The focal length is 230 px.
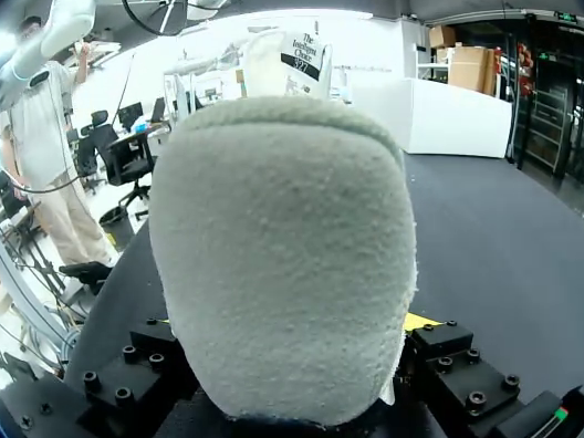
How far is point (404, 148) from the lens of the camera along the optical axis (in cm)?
39.4

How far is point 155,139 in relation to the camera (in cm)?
214.0

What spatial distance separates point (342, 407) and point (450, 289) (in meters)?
0.130

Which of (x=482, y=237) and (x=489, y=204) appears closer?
(x=482, y=237)

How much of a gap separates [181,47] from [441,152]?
6.403ft

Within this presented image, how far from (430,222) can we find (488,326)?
12.1 centimetres

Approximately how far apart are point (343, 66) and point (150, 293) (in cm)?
432.4

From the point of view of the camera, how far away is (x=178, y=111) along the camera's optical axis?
175.8 centimetres

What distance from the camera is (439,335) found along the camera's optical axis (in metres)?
0.063

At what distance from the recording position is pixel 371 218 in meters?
0.045

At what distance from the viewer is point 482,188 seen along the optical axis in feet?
0.841

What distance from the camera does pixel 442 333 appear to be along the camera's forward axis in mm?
64

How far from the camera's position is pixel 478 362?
4.8cm

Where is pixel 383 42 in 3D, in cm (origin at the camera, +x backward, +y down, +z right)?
(-335.8, -348.7, 171.6)

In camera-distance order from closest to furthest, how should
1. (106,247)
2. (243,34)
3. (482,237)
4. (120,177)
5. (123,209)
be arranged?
(482,237), (243,34), (106,247), (123,209), (120,177)

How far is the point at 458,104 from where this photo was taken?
31.9cm

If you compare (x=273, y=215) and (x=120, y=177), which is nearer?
(x=273, y=215)

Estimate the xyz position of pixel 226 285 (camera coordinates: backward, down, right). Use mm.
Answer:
(-47, 14, -14)

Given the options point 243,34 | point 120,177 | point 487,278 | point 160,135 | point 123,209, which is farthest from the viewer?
point 160,135

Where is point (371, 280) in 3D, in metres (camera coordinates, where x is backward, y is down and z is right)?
(-0.046, 0.013, 0.017)

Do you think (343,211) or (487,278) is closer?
(343,211)

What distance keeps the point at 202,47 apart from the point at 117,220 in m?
1.430

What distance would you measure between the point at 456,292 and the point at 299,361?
14.1 centimetres
